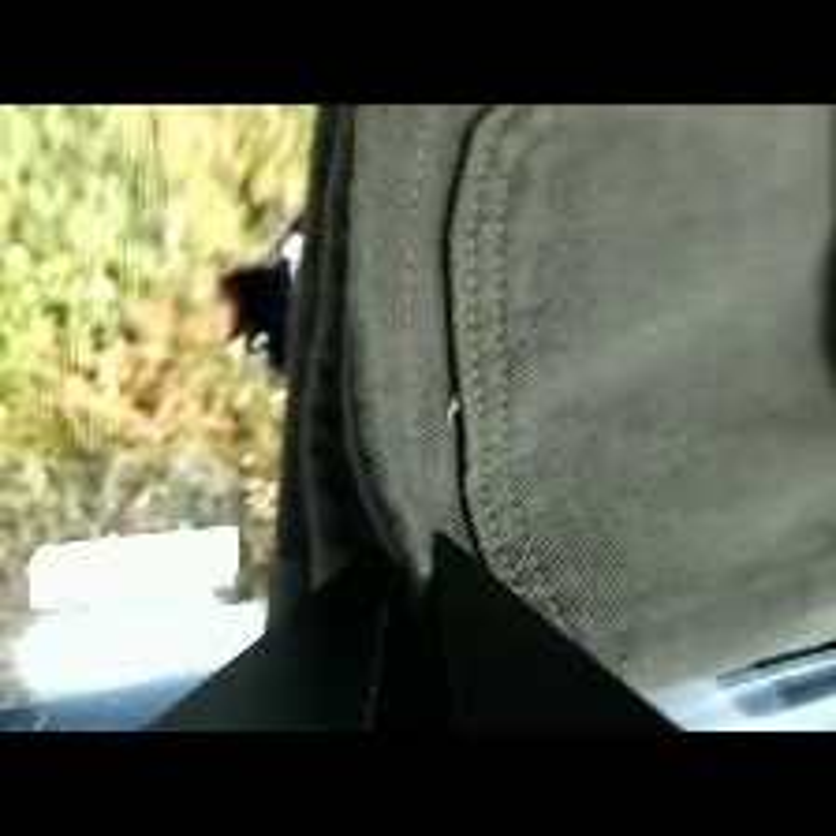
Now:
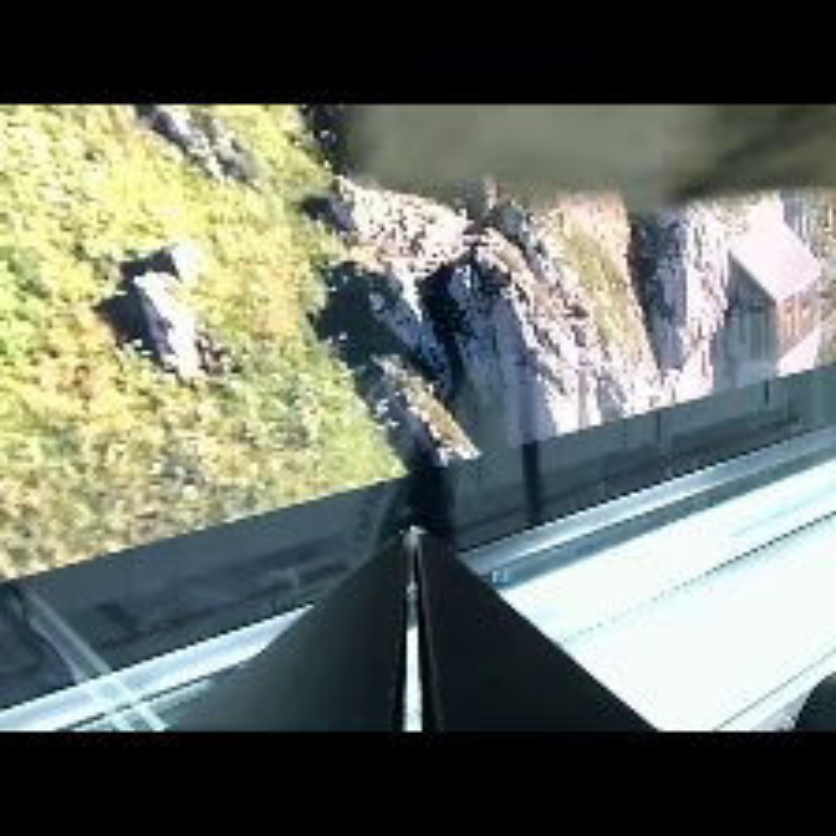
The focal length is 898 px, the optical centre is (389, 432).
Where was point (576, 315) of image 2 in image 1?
out of view
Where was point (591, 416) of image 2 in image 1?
out of view
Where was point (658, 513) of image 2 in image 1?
out of view
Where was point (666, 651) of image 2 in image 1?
out of view
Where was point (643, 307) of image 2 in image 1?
out of view
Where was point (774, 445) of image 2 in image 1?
out of view
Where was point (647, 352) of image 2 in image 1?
out of view
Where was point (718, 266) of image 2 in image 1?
out of view
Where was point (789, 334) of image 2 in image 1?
out of view
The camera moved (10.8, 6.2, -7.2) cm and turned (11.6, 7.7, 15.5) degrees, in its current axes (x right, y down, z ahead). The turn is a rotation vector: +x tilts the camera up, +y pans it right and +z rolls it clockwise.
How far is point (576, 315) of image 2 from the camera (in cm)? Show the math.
Same point in image 1: out of view, so can't triangulate
Estimated depth ≈ 39.8 cm
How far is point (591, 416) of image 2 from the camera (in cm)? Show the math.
Same point in image 1: out of view, so can't triangulate
Estimated depth ≈ 41.2 cm
